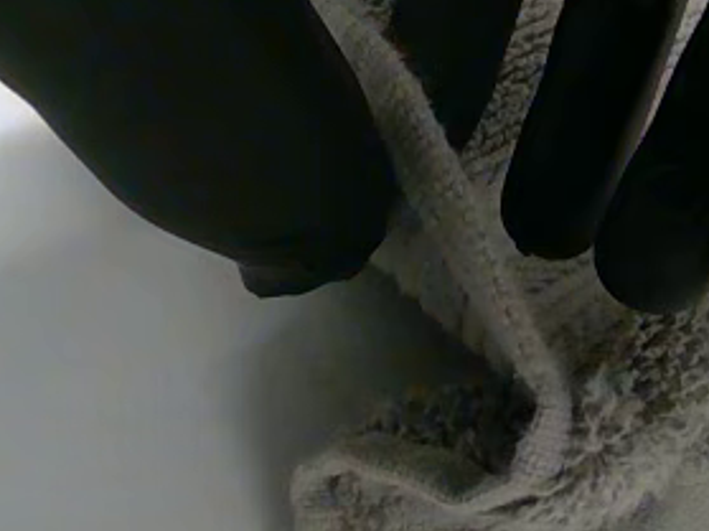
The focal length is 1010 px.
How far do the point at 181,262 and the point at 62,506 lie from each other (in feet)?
0.113

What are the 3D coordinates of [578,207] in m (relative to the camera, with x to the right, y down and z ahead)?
(0.031, -0.008, 0.138)

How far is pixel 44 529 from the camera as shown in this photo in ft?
0.357

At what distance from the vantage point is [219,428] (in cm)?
12.2

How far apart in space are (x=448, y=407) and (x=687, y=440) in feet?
0.151

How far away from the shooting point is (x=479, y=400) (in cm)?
13.5

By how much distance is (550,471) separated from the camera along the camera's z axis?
0.430 ft

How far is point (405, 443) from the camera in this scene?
0.127 m

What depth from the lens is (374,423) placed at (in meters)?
0.128

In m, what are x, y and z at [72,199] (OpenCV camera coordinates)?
(-0.034, -0.008, 0.131)

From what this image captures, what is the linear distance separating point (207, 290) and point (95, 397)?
2.0 centimetres

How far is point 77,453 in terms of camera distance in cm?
11.5

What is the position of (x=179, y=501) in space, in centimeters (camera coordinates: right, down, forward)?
(-1.9, 2.7, 11.6)

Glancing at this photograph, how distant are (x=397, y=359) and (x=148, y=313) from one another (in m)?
0.032

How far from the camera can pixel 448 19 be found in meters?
0.146

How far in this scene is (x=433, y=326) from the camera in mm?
139
